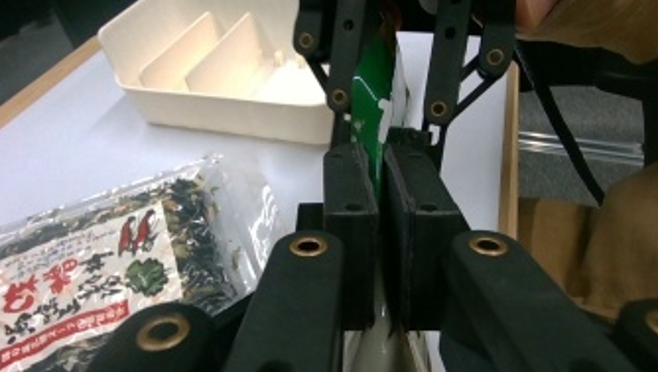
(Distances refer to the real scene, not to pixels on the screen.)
Measured point to point, the spot at (560,250) and the spot at (251,42) are 364 millimeters apart.
The spot at (119,32) and the spot at (432,266) are 418 millimeters apart.
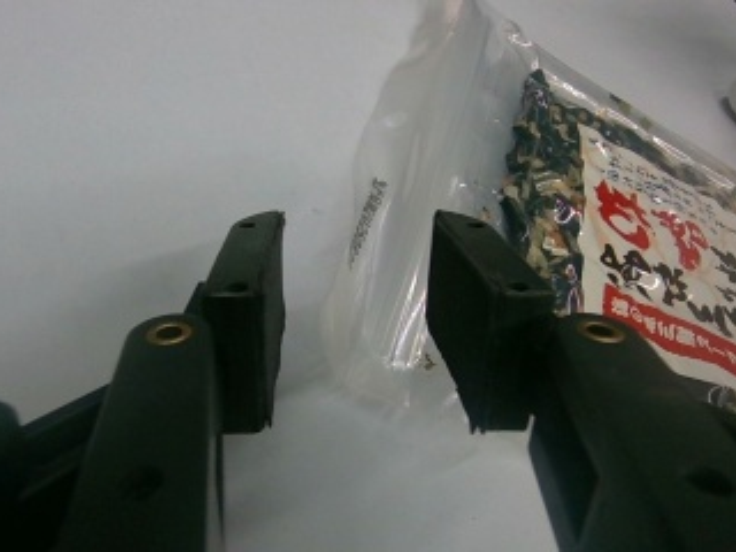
Measured point to point, the spot at (323,143) and the spot at (63,185) are 76 millimeters apart.
The spot at (373,63) and the spot at (468,58) are 36 millimeters apart.
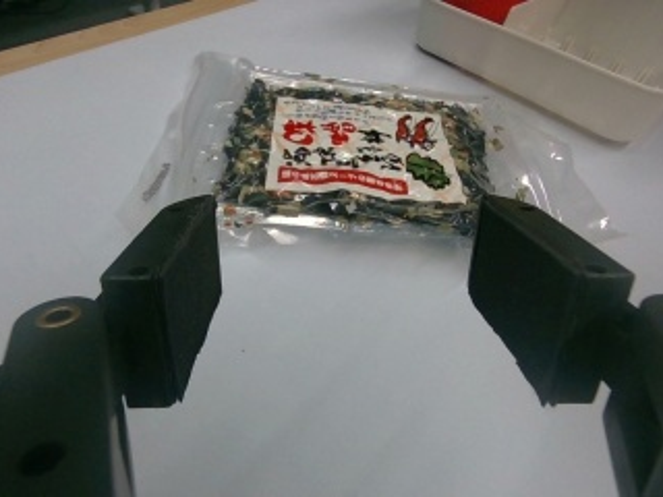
Measured point to point, the spot at (94,34) and the spot at (438,98) are 308 millimeters apart.
The spot at (351,264) and the spot at (44,332) are 190 millimeters apart.
